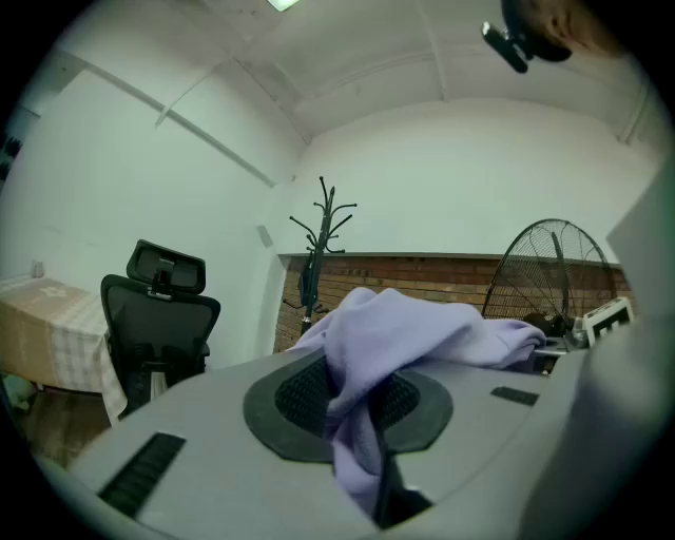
Q: Say how far the spot at column 218, row 350 is from the spot at column 449, row 250. Report lengths in cm.
A: 182.4 centimetres
Q: Could you check which is nearer to the camera, the spot at column 364, row 232 or the spot at column 204, row 332?
A: the spot at column 204, row 332
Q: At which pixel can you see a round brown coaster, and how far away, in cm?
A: I can't see the round brown coaster here.
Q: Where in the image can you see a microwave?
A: No microwave in view, so I can't say.
